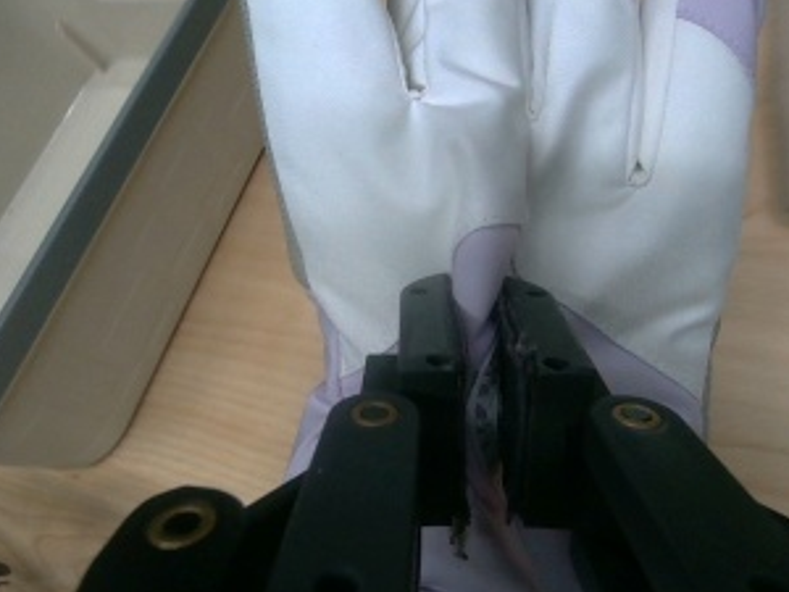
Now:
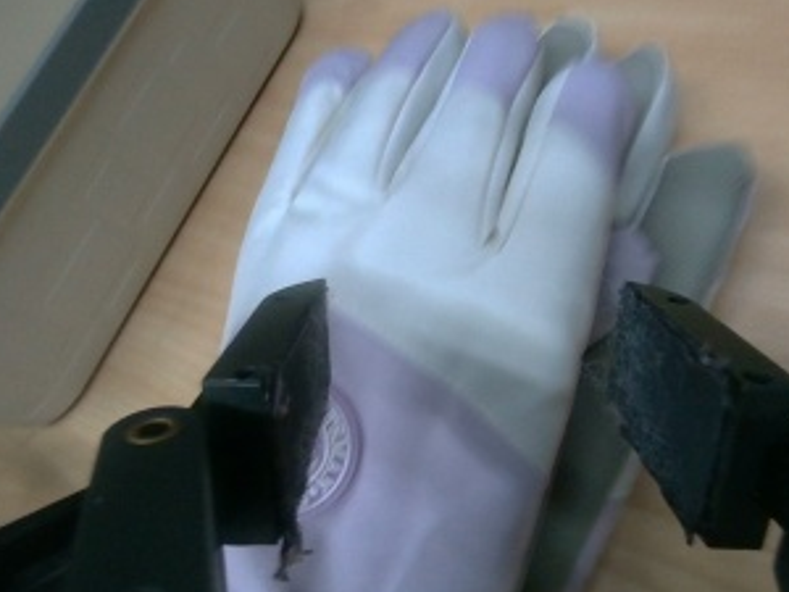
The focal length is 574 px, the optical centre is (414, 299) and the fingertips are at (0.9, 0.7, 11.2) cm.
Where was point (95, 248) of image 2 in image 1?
[142, 294]
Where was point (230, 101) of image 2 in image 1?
[242, 159]
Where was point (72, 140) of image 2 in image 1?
[131, 202]
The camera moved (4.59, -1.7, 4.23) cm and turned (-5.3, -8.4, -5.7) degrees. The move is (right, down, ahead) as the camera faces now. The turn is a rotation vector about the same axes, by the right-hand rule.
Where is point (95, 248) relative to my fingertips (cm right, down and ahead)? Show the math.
Same point in image 1: (142, 294)
Lens distortion: small
With the camera's turn undone = (142, 294) rotated by (5.3, 8.4, 5.7) degrees = (242, 221)
Shift in x = 242 - 95 = 147 px
Pixels from centre = 242 - 414 = -172 px
Depth = (focal length × move right - pixels from centre × move ahead) / shift = (574 × 4.59 - (-172) × 4.23) / 147 = (2634.66 - (-727.56)) / 147 = 3362.22 / 147 = 22.9 cm
Right of the camera = (x - centre x) × depth / focal length = (95 - 414) × 22.9 / 574 = -12.7 cm
Down from the camera = (y - centre y) × depth / focal length = (248 - 299) × 22.9 / 574 = -2.0 cm
Offset = (right, down, depth) - fingertips = (-12.7, -2.0, 22.9) - (0.9, 0.7, 11.2) = (-13.6, -2.7, 11.7) cm
Between the fingers? no
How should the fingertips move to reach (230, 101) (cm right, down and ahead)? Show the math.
Same point in image 1: (242, 159)
Lens distortion: small
With the camera's turn undone = (242, 159) rotated by (5.3, 8.4, 5.7) degrees = (344, 94)
Shift in x = 344 - 230 = 114 px
Pixels from centre = 344 - 414 = -70 px
Depth = (focal length × move right - pixels from centre × move ahead) / shift = (574 × 4.59 - (-70) × 4.23) / 114 = (2634.66 - (-296.1)) / 114 = 2930.76 / 114 = 25.7 cm
Right of the camera = (x - centre x) × depth / focal length = (230 - 414) × 25.7 / 574 = -8.2 cm
Down from the camera = (y - centre y) × depth / focal length = (101 - 299) × 25.7 / 574 = -8.9 cm
Offset = (right, down, depth) - fingertips = (-8.2, -8.9, 25.7) - (0.9, 0.7, 11.2) = (-9.1, -9.6, 14.5) cm
Between the fingers? no
